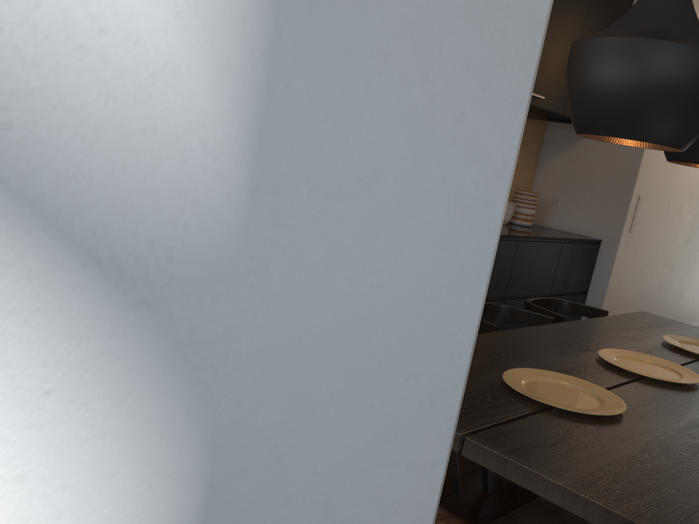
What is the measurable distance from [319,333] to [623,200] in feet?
18.3

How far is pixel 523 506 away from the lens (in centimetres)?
272

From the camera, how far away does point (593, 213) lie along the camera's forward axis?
552cm

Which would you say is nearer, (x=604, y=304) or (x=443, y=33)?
(x=443, y=33)

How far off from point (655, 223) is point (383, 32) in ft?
20.1

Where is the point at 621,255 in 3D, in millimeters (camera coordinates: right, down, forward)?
(2140, -47, 5458)

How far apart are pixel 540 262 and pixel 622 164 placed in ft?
3.89

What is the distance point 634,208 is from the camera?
5405 mm

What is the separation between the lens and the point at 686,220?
6.30 meters

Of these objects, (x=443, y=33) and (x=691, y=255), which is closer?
(x=443, y=33)

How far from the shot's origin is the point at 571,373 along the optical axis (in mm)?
2260

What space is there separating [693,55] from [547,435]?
0.96m

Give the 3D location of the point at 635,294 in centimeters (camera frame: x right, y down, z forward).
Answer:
(244, 27, 589)

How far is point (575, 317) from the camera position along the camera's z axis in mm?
5489

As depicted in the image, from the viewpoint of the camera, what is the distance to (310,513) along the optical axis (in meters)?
0.24

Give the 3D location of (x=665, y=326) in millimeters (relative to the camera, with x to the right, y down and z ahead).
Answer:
(1572, 319, 3424)

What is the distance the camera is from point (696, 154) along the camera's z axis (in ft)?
7.45

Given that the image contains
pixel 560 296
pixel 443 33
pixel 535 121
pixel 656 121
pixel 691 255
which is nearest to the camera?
pixel 443 33

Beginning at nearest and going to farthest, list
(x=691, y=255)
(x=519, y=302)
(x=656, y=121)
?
(x=656, y=121), (x=519, y=302), (x=691, y=255)

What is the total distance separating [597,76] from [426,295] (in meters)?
1.66

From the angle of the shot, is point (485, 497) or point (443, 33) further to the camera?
point (485, 497)

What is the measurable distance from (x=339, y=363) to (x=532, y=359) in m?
2.22

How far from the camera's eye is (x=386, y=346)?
0.25 m
